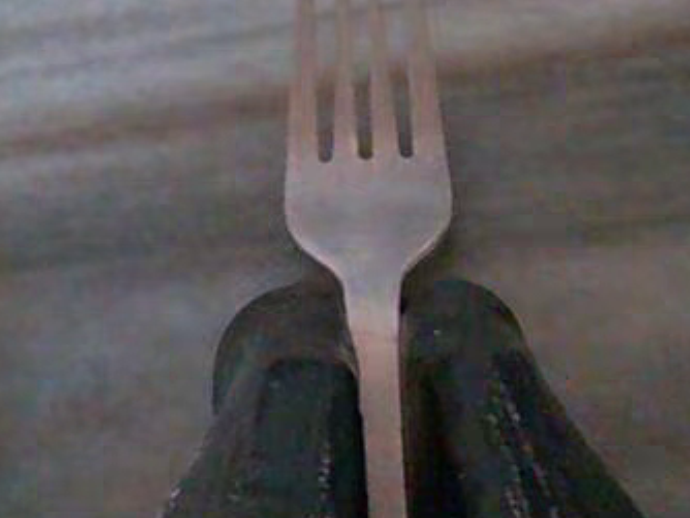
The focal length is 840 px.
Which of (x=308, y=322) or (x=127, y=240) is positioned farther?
(x=127, y=240)

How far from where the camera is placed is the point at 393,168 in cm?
12.5

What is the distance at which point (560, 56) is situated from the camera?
13.5cm

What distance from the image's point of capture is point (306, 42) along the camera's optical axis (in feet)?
0.47

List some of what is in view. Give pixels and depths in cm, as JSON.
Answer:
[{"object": "metal fork", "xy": [368, 205], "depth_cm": 12.1}]

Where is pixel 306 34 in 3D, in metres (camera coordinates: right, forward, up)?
(-0.007, 0.145, 0.039)

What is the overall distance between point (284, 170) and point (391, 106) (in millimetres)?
20

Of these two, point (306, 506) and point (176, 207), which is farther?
point (176, 207)

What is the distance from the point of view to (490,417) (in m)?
0.07

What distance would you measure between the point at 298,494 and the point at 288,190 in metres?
0.07

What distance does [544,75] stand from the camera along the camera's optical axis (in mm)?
133

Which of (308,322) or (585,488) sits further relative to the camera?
(308,322)

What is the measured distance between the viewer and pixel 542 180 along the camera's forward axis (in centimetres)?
11.9

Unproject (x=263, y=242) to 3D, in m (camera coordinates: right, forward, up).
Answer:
(-0.012, 0.119, 0.002)

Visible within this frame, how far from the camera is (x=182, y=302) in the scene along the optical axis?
4.50 inches

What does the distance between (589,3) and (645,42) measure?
13mm

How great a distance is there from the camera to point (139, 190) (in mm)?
130

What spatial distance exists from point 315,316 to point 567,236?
1.45 inches
